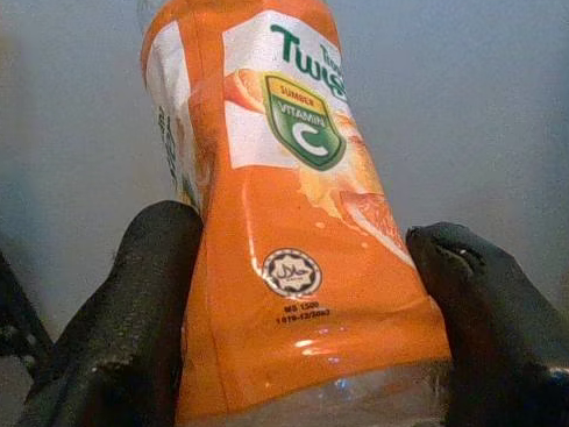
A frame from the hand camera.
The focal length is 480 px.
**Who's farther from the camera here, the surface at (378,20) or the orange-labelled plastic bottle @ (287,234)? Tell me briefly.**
My answer is the surface at (378,20).

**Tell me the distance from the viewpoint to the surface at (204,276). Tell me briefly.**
I'd say 7.2 cm.

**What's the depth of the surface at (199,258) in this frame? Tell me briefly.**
Its depth is about 7.5 cm.

